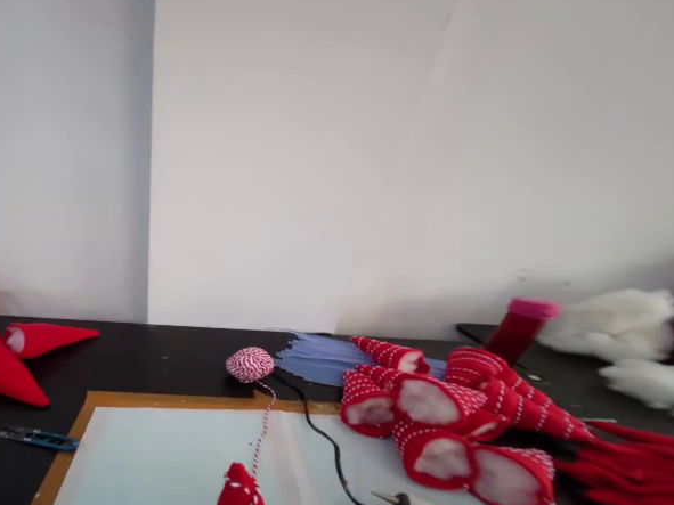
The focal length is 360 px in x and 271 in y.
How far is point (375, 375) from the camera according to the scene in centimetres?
60.4

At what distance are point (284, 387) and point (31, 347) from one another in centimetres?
42.6

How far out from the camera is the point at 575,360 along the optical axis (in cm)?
101.6

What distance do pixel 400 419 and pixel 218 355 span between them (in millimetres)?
342

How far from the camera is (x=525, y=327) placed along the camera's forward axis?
844 millimetres

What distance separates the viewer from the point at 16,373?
380 millimetres

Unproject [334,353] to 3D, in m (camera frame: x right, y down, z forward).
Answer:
(-0.005, 0.262, 0.708)

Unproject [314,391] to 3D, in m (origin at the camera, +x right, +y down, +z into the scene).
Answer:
(-0.034, 0.302, 0.572)

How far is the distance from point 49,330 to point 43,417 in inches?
7.86

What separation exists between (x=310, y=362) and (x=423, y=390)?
0.239 meters

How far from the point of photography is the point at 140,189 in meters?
0.577

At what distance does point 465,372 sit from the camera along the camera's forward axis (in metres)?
0.679

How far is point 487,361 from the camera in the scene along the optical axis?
0.709m

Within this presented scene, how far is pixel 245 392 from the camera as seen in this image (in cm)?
52.8

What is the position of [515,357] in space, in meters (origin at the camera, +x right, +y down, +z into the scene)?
(0.361, 0.304, 0.884)

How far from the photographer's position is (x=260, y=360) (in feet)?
1.823

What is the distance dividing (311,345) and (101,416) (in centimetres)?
42.9
